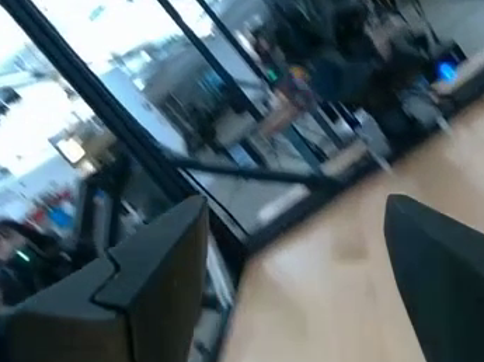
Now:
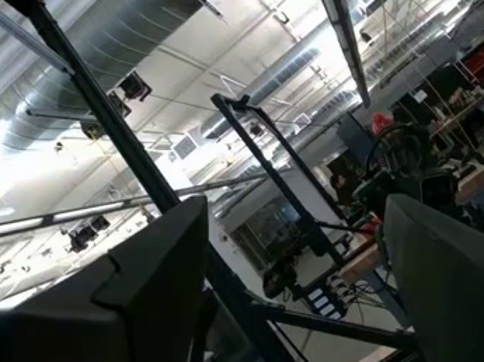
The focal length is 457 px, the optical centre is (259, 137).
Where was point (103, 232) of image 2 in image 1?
[15, 106]
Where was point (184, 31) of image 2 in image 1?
out of view
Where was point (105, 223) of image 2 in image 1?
[17, 97]
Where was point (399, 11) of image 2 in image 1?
out of view
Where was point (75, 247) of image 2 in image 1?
out of view
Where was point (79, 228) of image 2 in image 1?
out of view
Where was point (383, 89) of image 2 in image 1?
out of view
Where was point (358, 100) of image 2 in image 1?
out of view
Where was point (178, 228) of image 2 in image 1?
on the gripper
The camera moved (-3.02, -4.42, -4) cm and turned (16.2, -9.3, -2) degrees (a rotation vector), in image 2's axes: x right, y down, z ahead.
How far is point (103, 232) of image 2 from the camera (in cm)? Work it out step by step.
Same point in image 1: (15, 106)
Lens distortion: small
Without the rotation = (15, 106) rotated by (-16.2, 9.3, 2) degrees = (99, 228)
Parallax in x = 99 - 103 = -4 px, too small to triangulate
Estimated depth ≈ 506.2 cm
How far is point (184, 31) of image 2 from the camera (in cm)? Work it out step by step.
Same point in image 1: out of view, so can't triangulate
Estimated depth ≈ 385.1 cm
